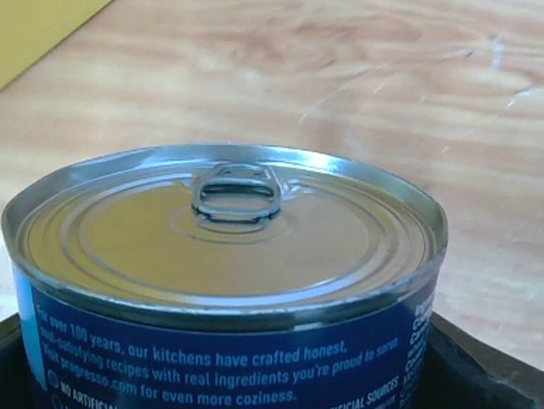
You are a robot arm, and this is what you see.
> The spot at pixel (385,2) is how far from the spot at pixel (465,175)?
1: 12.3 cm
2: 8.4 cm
2
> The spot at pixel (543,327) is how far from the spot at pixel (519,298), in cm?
1.6 cm.
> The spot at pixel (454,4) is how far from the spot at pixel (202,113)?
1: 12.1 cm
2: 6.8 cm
1
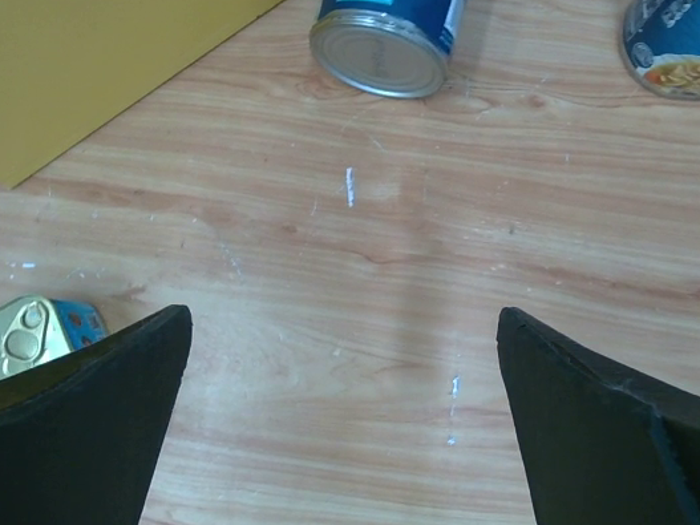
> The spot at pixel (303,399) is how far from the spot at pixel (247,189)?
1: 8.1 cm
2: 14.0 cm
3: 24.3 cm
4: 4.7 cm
2
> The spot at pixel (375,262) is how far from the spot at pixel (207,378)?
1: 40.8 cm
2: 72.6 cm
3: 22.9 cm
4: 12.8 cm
4
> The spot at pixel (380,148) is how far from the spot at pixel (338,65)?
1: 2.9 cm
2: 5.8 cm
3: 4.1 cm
2
